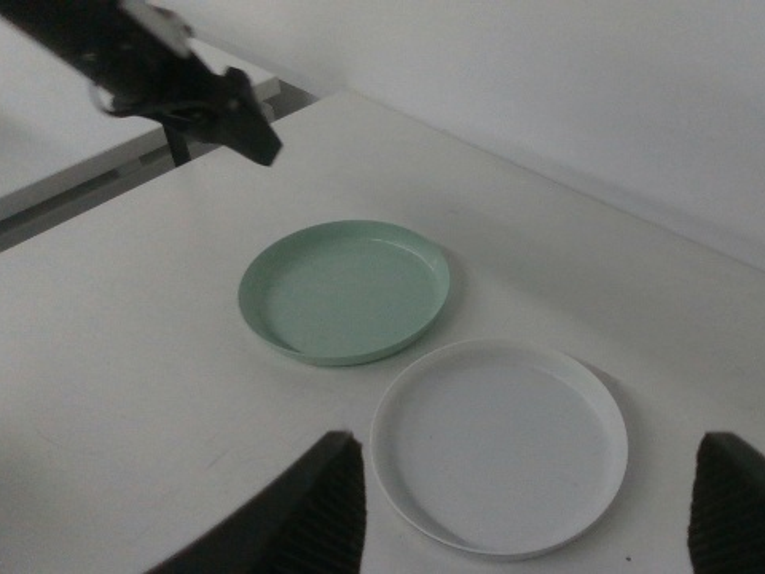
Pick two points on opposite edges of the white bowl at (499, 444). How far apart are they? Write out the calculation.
Actual size ≈ 18.9 cm
Edges: (374, 422), (624, 478)
Size in the image = √((624 − 374)² + (478 − 422)²) = 256 px
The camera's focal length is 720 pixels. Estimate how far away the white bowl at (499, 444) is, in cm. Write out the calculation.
Distance from the camera = focal length × actual size ÷ size in the image = 720 × 18.9 ÷ 256 = 53.2 cm
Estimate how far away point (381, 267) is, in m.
0.685
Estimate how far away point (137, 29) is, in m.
0.429
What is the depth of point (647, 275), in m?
0.686
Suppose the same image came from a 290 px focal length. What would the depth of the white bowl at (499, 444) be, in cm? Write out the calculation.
Distance from the camera = focal length × actual size ÷ size in the image = 290 × 18.9 ÷ 256 = 21.4 cm
